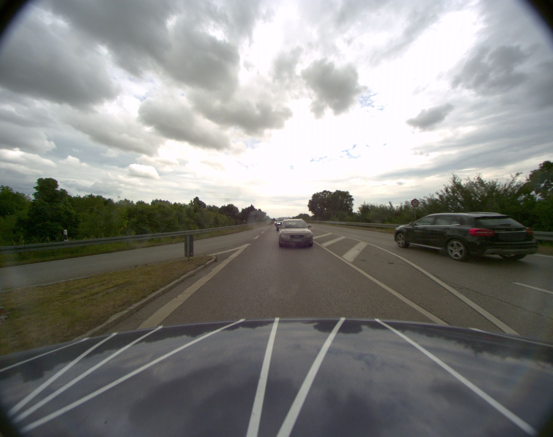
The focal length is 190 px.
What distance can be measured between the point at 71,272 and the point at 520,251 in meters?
12.9

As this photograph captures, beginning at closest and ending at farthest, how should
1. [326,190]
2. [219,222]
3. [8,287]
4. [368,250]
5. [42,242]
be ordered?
[8,287] → [368,250] → [42,242] → [219,222] → [326,190]

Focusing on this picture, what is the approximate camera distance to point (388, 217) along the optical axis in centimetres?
2107

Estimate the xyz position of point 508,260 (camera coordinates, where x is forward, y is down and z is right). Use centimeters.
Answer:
(464, 94, 552)

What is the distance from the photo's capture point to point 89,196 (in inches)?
2149

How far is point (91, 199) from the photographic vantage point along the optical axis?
176 ft

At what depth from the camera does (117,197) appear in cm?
1481

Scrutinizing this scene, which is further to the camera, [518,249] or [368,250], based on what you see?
[368,250]

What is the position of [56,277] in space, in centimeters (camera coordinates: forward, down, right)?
(619, 181, -705)

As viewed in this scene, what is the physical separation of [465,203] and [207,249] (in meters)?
15.3

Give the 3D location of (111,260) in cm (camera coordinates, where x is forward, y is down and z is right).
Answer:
(871, 179, -746)

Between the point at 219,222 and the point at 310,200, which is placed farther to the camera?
the point at 310,200

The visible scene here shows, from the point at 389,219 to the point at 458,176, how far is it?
821 cm

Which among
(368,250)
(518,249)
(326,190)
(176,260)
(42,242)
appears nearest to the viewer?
(518,249)

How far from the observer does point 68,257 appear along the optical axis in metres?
9.24

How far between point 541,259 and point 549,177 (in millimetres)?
31430

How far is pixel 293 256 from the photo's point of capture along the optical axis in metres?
8.19

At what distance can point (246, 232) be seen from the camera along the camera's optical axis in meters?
23.2

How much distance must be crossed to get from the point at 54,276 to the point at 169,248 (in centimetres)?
558

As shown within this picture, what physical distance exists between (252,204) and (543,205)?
68057 mm

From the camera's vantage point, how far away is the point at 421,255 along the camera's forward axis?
7640 millimetres

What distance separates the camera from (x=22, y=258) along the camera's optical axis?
28.1ft

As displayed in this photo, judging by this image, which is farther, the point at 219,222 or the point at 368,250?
the point at 219,222
